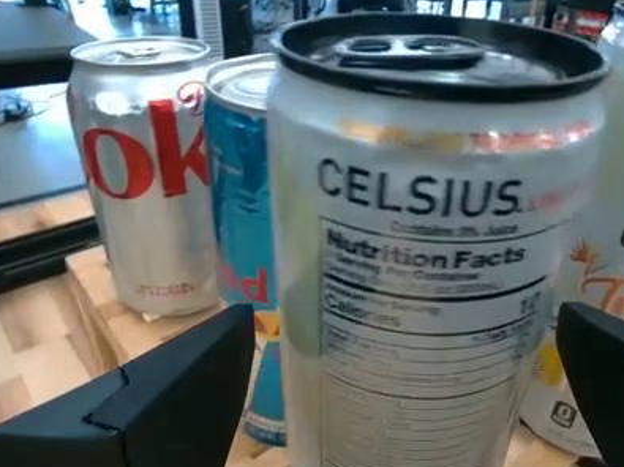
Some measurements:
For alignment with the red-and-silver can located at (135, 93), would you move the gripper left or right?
I'd say left.
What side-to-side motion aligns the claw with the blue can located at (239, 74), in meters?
0.046 meters left, approximately.
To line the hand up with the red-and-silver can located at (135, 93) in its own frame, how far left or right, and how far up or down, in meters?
The gripper should go 0.099 meters left and 0.037 meters up.
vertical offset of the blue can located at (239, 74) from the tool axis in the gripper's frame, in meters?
The gripper's vertical error to the blue can located at (239, 74), expressed in its own frame, is 0.047 meters up.
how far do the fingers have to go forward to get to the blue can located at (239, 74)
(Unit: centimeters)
The blue can located at (239, 74): 5.7 centimeters.
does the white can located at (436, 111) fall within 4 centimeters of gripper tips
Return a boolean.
False
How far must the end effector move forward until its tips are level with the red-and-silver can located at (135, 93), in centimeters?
Around 10.7 centimeters to go.
